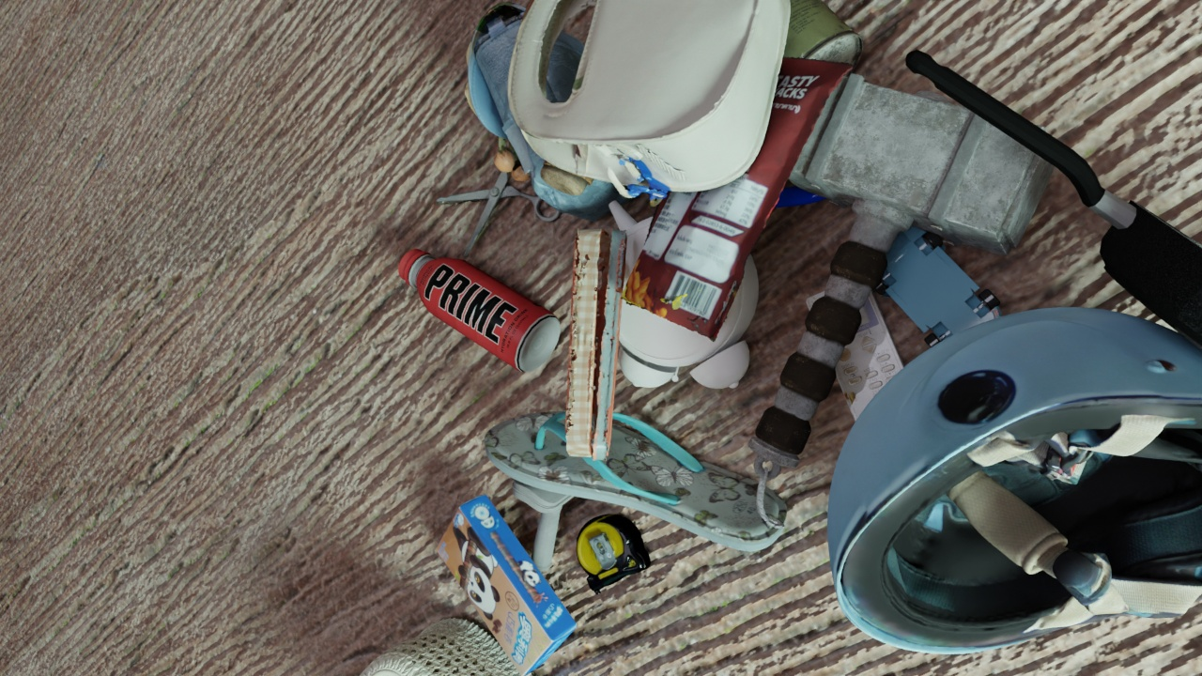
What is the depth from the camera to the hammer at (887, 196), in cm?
62.7
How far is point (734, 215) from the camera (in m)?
0.59
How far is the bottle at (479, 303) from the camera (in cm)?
82.8
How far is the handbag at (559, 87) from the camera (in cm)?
76.1
